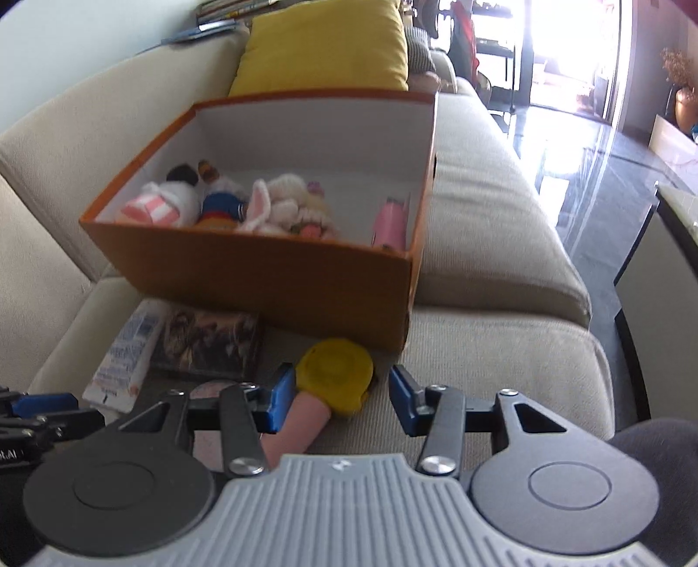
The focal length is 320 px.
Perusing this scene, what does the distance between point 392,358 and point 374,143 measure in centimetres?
23.4

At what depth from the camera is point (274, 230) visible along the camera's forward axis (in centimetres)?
24.7

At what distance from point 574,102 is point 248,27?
2.672 meters

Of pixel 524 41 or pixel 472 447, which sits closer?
pixel 472 447

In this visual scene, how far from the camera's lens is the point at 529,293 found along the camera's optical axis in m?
0.293

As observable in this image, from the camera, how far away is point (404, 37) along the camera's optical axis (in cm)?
63.2

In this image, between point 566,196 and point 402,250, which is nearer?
point 402,250

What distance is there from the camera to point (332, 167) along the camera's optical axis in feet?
1.262

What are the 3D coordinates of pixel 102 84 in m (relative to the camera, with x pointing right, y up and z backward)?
(-0.461, 0.400, -0.397)

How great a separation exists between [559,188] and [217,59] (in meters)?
1.362

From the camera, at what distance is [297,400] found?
0.701 ft

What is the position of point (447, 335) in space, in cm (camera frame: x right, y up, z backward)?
(8.7, -3.5, -26.4)

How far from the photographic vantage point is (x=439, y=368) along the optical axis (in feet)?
0.794

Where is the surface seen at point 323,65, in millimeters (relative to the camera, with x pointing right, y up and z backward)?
(-47, 519, -615)

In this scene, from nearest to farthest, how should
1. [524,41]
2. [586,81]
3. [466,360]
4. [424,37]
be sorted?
1. [466,360]
2. [424,37]
3. [524,41]
4. [586,81]

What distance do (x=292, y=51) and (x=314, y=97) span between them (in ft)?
1.710

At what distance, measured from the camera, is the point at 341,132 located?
1.102 ft

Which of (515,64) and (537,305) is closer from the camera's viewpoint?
(537,305)

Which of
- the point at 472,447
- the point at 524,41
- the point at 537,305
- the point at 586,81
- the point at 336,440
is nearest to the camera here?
the point at 472,447

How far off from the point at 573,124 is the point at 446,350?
8.122ft

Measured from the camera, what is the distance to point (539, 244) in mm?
323

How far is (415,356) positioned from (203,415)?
0.641 feet

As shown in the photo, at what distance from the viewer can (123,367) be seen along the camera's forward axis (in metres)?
0.221
